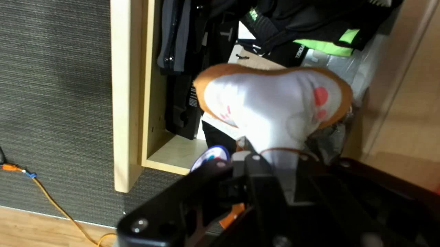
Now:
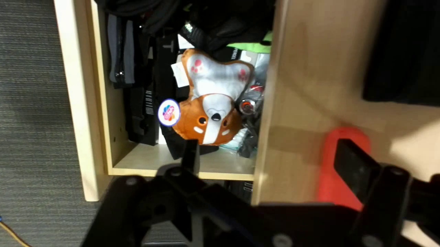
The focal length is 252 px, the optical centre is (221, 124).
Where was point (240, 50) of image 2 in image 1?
[307, 48]
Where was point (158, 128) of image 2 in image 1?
[199, 123]
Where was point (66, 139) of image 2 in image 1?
[102, 111]
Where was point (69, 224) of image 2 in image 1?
[95, 191]
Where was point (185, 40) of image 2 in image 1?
[246, 30]
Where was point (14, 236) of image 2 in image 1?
[45, 194]
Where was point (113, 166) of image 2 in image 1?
[147, 157]
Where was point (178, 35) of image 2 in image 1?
[240, 22]
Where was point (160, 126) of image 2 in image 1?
[201, 121]
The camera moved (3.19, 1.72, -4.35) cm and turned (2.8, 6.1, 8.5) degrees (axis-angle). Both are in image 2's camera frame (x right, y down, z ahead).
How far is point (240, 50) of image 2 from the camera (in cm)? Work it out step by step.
Match in image 1: (307, 48)
Lens distortion: small
Without the rotation = (307, 48) rotated by (-2.8, -6.1, -8.5) degrees = (266, 54)
Disparity in x = 266 - 240 = 26 px
Pixels from centre = 266 - 221 = 45 px
Depth = (focal length * move right - pixels from centre * move ahead) / disparity = (252 * 3.19 - 45 * (-4.35)) / 26 = (803.88 - (-195.75)) / 26 = 999.63 / 26 = 38.4 cm
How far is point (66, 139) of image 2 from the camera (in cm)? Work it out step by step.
Match in image 1: (102, 111)
Lens distortion: small
Without the rotation = (102, 111) rotated by (-2.8, -6.1, -8.5) degrees = (68, 144)
Disparity in y = 144 - 139 = 5 px, too small to triangulate
Depth by eye: about 105.0 cm
